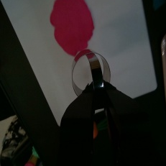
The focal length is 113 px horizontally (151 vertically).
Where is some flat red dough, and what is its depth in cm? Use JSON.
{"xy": [73, 19], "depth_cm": 23.9}
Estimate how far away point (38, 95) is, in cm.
29.3
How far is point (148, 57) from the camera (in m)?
0.249
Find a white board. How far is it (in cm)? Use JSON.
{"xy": [121, 33], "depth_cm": 24.0}
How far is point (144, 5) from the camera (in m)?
0.224
